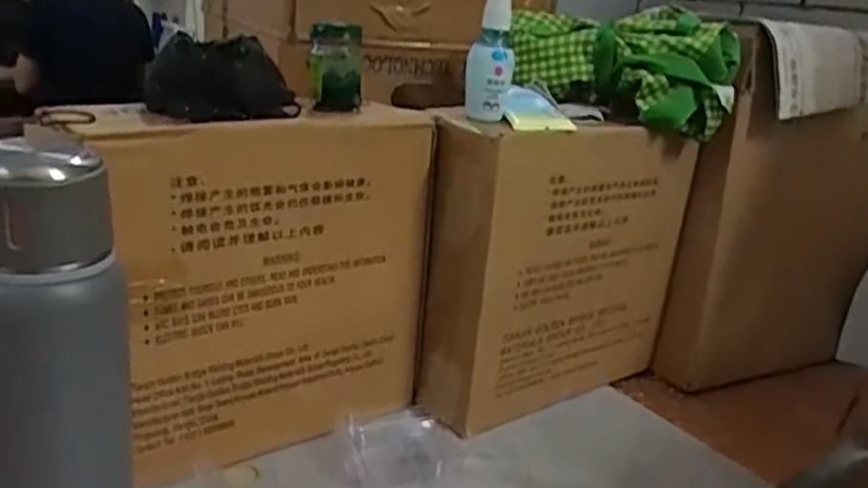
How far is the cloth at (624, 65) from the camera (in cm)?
72.3
